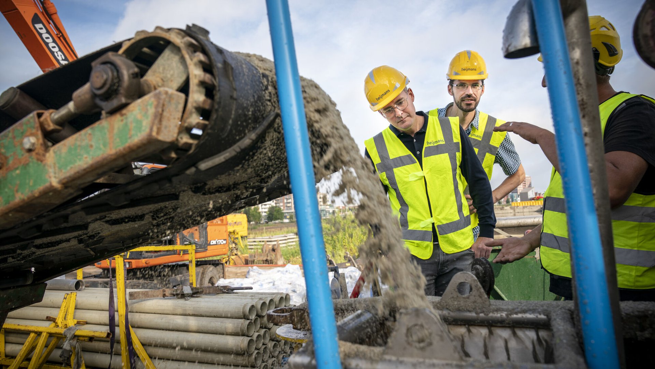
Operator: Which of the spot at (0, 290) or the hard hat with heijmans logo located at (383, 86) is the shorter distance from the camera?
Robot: the spot at (0, 290)
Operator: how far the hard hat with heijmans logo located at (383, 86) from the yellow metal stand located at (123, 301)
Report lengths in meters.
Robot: roughly 2.15 meters
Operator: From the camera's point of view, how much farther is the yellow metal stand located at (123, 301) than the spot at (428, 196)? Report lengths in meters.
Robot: roughly 0.78 meters
